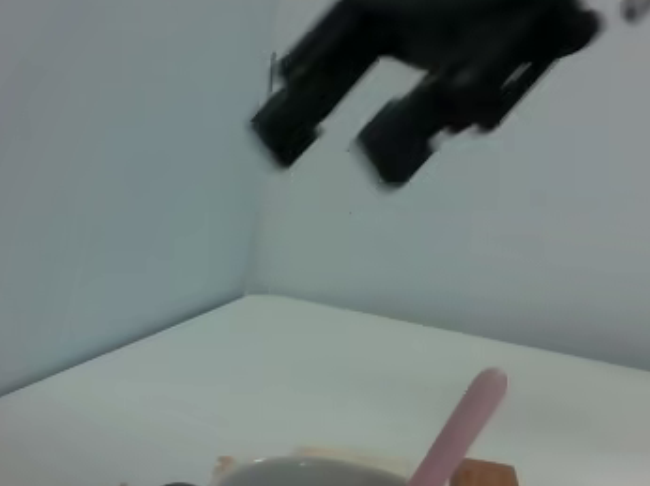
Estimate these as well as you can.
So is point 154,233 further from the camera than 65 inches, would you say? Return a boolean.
False
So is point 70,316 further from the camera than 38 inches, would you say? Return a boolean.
False
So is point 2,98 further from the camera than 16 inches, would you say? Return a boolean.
True
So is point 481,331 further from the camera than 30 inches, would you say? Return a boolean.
True
